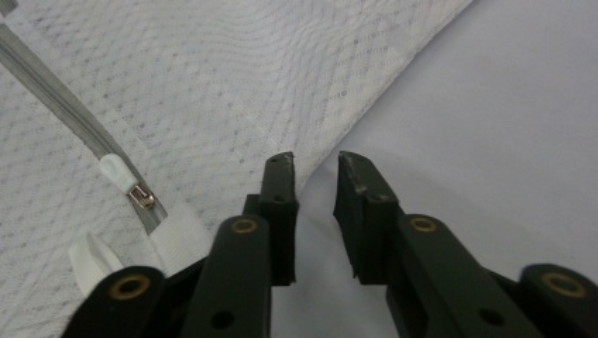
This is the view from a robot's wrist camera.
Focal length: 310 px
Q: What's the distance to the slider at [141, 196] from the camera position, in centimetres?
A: 13.4 cm.
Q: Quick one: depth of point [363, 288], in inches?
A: 4.1 in.
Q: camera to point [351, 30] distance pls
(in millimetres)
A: 144 mm.
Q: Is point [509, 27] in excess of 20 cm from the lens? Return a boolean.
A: False
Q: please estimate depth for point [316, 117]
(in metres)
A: 0.131 m.
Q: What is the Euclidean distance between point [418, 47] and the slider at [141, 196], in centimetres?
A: 13.8 cm.
